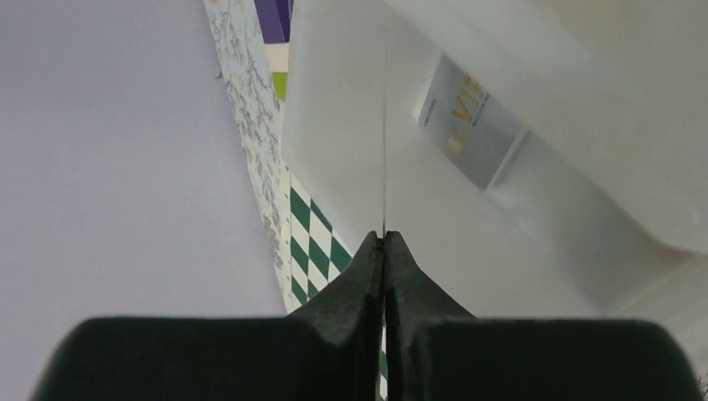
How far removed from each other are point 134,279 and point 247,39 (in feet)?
0.966

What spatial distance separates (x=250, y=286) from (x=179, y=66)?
0.288 m

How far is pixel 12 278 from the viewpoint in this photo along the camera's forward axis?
17.26 inches

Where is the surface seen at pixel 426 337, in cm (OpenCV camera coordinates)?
(0.6, 1.1, 3.4)

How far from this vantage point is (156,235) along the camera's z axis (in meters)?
0.506

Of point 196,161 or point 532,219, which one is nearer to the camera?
point 532,219

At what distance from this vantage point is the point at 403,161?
9.12 inches

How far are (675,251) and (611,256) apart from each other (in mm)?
25

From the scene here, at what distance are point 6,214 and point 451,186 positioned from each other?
419mm

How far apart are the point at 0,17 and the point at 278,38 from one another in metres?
0.269

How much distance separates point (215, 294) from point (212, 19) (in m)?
0.326

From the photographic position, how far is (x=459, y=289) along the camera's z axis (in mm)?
214

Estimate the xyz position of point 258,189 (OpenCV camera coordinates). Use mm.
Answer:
(-114, -14, 535)

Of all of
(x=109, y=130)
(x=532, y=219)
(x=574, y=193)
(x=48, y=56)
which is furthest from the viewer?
(x=109, y=130)

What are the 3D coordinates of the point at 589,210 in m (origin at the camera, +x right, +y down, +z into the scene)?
(0.098, 0.004, 0.174)

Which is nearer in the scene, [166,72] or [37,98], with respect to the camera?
[37,98]

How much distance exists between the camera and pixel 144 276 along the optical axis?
0.510m

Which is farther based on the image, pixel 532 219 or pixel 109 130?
pixel 109 130

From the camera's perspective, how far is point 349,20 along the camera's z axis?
6.76 inches

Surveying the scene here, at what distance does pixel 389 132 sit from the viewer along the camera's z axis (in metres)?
0.234

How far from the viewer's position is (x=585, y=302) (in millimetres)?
193

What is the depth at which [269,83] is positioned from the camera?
397 mm

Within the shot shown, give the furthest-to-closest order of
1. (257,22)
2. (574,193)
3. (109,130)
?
1. (109,130)
2. (257,22)
3. (574,193)
